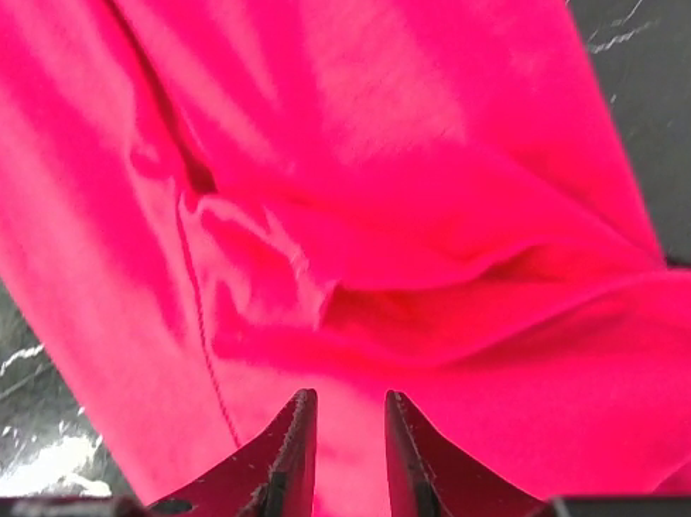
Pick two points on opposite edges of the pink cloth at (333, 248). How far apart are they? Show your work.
Actual size ≈ 20.4 cm
Edge pixels: (86, 406), (594, 83)
Size in pixels = √((594 − 86)² + (406 − 83)²) = 602 px
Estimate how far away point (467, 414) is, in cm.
17.3
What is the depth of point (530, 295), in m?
0.17
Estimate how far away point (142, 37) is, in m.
0.17
